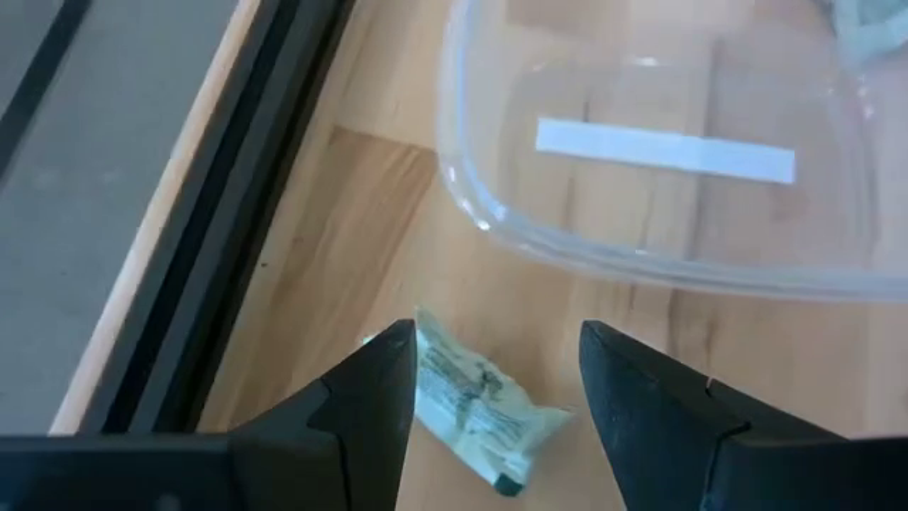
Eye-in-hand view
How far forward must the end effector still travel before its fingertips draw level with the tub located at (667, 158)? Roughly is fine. 5 cm in the pointing direction.
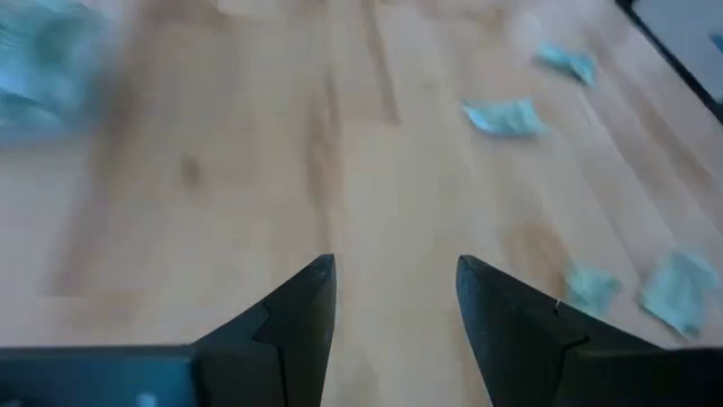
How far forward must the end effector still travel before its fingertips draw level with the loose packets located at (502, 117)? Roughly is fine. 18 cm in the pointing direction.
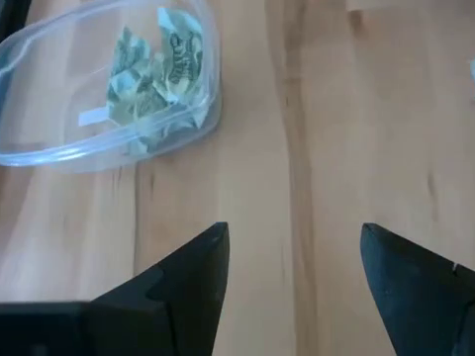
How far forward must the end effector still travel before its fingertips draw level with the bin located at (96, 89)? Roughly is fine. 15 cm in the pointing direction.
